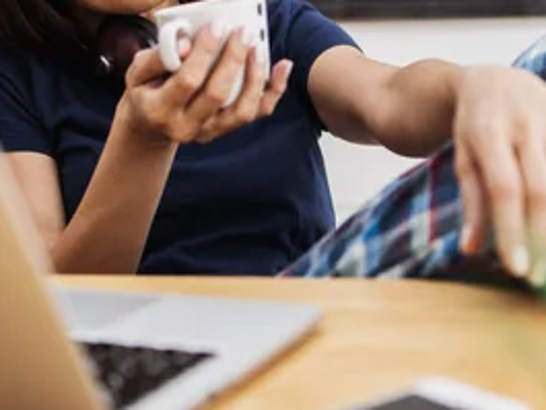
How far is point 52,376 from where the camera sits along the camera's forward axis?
19.6 inches

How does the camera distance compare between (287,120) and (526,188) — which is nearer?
(526,188)

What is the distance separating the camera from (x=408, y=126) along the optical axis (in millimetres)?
1162

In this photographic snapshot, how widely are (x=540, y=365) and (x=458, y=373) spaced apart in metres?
0.37

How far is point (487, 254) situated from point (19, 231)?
16.6 inches

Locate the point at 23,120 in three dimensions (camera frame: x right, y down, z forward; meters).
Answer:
(-0.29, -0.10, 1.42)

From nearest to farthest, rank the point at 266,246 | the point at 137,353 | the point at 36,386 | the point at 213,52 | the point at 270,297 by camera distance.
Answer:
1. the point at 36,386
2. the point at 137,353
3. the point at 270,297
4. the point at 213,52
5. the point at 266,246

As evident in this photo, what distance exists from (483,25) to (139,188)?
1.44m

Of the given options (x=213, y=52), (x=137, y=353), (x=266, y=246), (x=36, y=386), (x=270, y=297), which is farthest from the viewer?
(x=266, y=246)

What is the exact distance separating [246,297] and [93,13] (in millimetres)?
779

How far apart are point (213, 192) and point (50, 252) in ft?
0.68

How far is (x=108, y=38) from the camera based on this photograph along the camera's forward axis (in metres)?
1.39

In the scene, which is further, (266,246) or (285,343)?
(266,246)

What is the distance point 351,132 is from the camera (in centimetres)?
142

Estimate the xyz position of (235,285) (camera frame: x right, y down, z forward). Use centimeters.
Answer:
(-3, 6, 86)

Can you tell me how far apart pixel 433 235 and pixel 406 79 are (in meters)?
0.36

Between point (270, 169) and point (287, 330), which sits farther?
point (270, 169)

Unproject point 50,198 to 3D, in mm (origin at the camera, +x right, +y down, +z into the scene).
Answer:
(-255, -8, 1396)

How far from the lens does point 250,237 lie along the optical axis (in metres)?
1.37

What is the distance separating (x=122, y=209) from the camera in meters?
1.15

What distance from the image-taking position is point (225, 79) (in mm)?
1011

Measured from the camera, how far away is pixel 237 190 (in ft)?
4.50

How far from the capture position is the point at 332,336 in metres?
0.72
